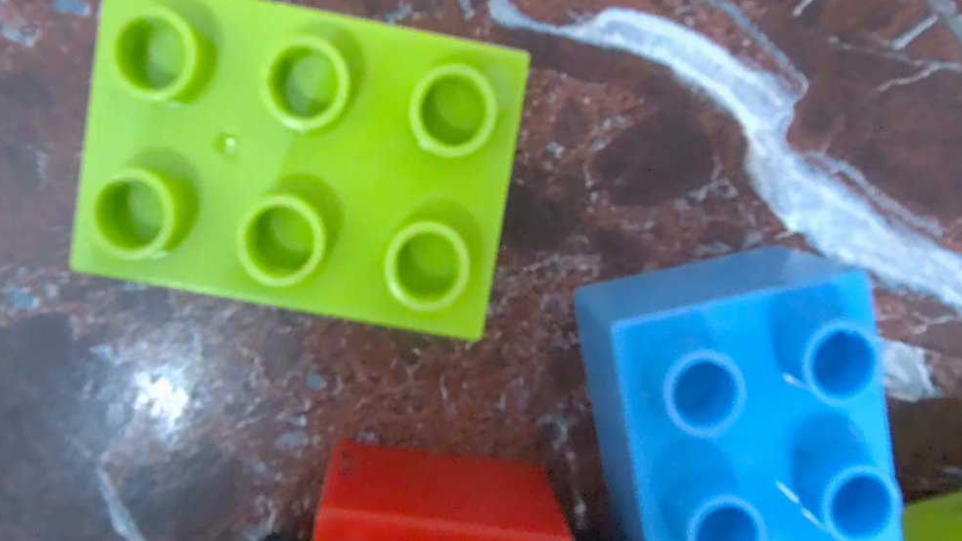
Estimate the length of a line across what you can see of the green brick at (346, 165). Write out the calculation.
Physical size ≈ 4.8 cm
Opposite edges: (87, 120), (506, 194)
Size in pixels = sqrt((506 - 87)^2 + (194 - 120)^2) = 425 px
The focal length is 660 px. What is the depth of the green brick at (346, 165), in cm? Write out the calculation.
Depth = focal length * physical size / size in pixels = 660 * 4.8 / 425 = 7.5 cm
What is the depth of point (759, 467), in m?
0.079
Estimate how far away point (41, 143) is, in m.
0.092
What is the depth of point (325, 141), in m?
0.075
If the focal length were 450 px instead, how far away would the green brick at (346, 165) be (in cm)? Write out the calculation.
Depth = focal length * physical size / size in pixels = 450 * 4.8 / 425 = 5.1 cm
